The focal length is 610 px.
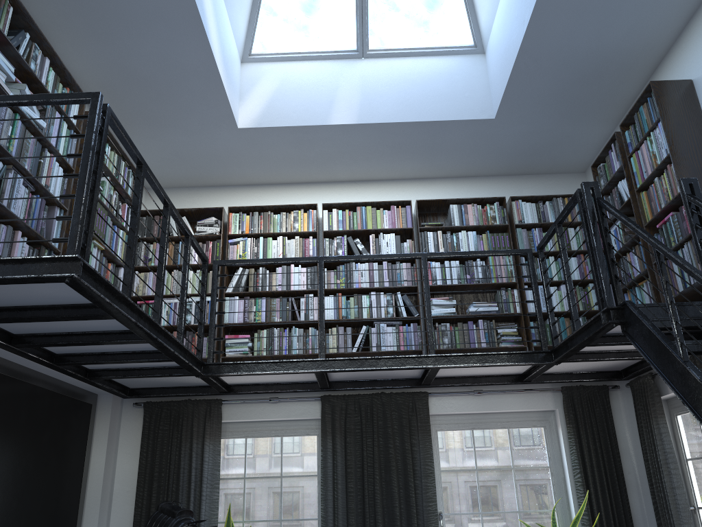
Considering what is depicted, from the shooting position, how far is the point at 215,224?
5.77m

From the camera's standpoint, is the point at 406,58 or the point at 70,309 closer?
the point at 70,309

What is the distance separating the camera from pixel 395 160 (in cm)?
585

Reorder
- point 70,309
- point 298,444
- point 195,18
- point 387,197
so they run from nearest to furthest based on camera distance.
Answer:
point 70,309, point 195,18, point 298,444, point 387,197

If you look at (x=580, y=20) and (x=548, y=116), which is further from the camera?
(x=548, y=116)

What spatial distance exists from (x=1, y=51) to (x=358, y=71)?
117 inches

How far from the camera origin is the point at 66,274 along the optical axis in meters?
2.48

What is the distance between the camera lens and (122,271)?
4.74 m

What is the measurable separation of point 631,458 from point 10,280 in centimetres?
491

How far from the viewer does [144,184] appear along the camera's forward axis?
6.14m

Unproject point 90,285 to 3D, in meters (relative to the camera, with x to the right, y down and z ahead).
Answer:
(-1.12, 0.20, 2.62)

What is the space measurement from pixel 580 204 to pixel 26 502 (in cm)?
410

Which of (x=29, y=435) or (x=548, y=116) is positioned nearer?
(x=29, y=435)

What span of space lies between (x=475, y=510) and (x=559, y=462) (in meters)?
0.85

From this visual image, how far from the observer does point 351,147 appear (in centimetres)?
561

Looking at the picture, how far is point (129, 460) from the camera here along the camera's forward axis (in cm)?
520

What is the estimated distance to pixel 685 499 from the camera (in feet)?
14.5

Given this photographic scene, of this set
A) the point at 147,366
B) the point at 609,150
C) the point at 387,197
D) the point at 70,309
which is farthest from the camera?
the point at 387,197

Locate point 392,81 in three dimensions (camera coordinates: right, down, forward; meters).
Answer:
(0.37, -1.41, 5.43)

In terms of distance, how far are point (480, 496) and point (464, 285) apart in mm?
1800

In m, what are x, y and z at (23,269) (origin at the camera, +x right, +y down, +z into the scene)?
(-1.36, 0.13, 2.52)

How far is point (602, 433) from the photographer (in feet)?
16.9

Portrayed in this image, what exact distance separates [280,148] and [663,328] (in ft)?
11.5
